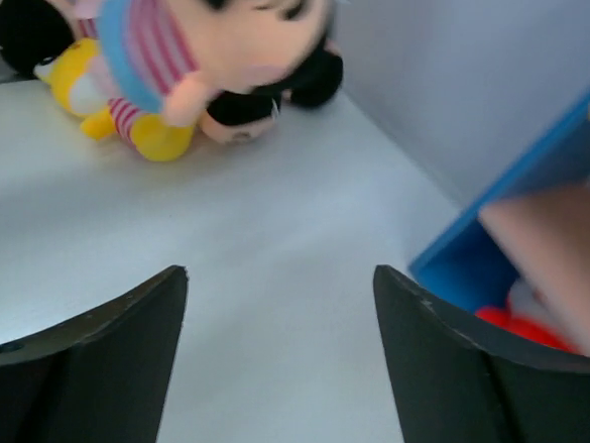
Comparing the surface at column 40, row 298 and the surface at column 491, row 343, the more distant object is the surface at column 40, row 298.
Comparing the surface at column 563, row 221 and the surface at column 523, row 144, the more distant object is the surface at column 523, row 144.
Comparing the surface at column 373, row 215 and the surface at column 10, row 263, the more distant object is the surface at column 373, row 215.
The image puts the surface at column 245, row 34 at a depth of 23.2 cm.
